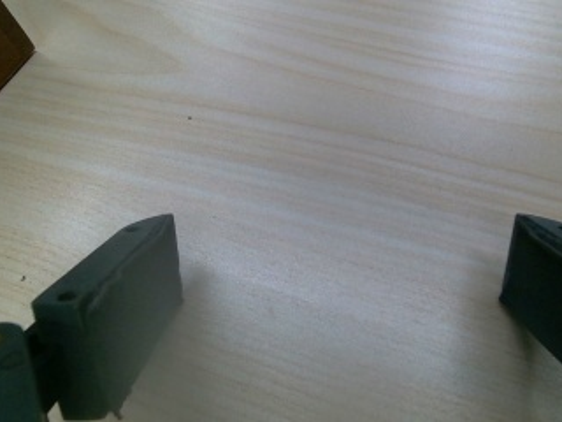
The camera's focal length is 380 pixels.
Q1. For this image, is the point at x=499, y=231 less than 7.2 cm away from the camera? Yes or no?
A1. No

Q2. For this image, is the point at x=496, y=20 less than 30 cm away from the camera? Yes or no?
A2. Yes

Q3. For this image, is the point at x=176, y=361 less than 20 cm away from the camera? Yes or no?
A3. Yes

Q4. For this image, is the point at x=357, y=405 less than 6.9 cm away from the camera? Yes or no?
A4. No

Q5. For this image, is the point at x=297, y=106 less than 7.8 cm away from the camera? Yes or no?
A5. No

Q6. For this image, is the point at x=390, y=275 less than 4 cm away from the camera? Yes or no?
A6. No

